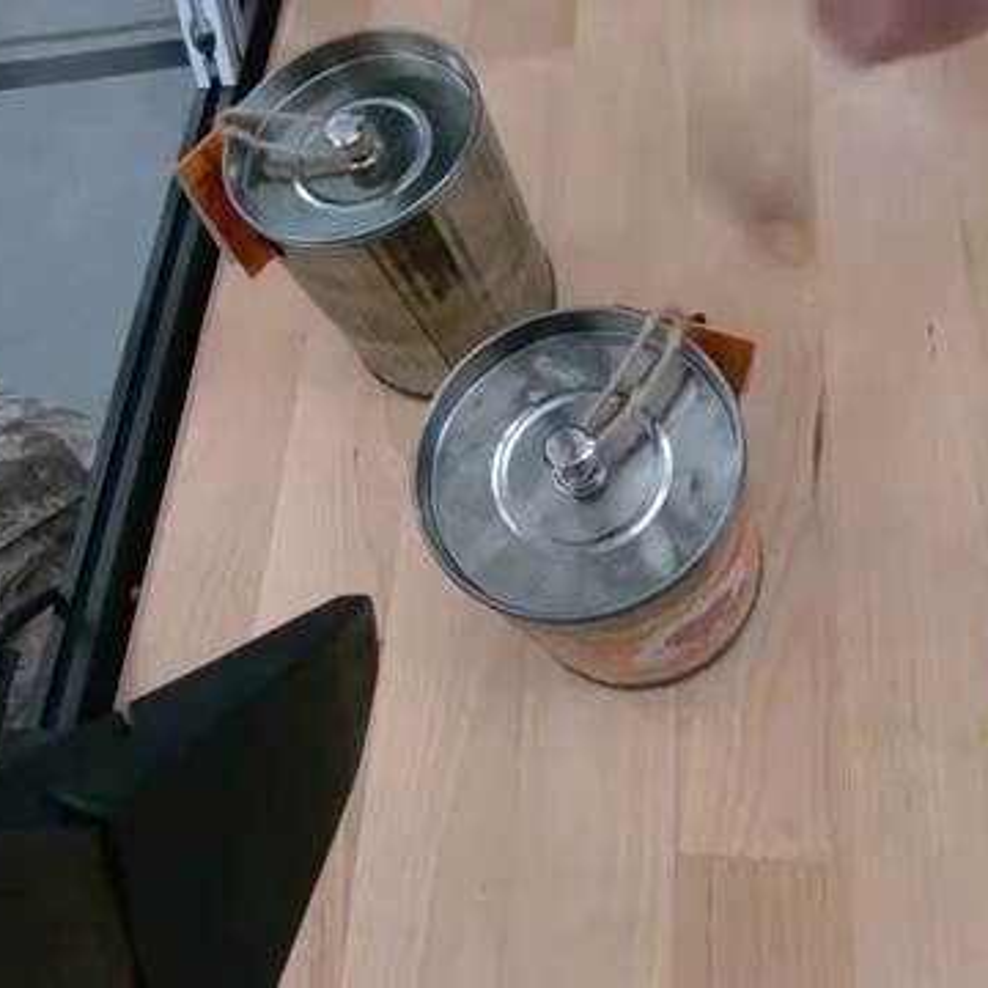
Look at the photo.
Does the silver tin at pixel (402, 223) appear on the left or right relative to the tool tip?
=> left
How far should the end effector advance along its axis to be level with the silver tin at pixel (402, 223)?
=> 146 mm
